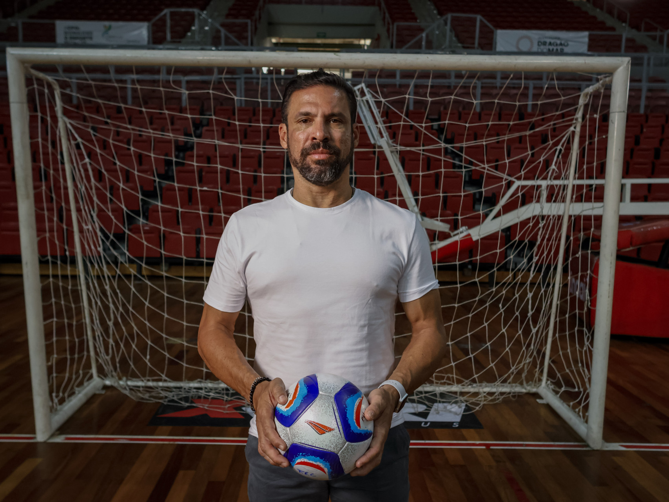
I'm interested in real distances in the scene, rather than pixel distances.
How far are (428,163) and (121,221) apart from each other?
4088mm

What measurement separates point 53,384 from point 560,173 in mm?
4770

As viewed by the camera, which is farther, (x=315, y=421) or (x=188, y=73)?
(x=188, y=73)

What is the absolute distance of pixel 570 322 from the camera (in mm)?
4616

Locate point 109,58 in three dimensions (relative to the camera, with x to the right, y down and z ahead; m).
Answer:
(-0.99, -0.85, 2.11)

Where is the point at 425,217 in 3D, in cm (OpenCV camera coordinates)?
(93, -34, 492)

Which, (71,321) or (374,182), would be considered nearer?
(71,321)

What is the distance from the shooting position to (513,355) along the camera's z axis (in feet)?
12.1

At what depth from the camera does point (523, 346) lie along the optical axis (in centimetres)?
376

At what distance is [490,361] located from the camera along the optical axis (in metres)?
3.45

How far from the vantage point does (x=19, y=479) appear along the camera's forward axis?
6.64 ft

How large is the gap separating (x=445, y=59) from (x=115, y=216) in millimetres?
5105

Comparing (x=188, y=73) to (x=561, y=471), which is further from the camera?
(x=188, y=73)

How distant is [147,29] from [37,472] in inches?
355

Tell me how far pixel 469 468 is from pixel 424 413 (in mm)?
545

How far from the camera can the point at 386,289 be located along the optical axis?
1102mm

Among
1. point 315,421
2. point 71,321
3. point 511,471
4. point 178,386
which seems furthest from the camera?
point 71,321

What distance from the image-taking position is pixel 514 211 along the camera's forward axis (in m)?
4.12

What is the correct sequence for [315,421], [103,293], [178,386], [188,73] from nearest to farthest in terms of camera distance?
[315,421] → [178,386] → [103,293] → [188,73]

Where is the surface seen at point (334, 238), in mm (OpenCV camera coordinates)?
(1, -28, 1088)

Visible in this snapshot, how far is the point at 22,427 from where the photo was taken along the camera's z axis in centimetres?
246

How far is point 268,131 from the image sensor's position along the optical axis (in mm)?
6989

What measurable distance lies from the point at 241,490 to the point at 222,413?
0.73 metres
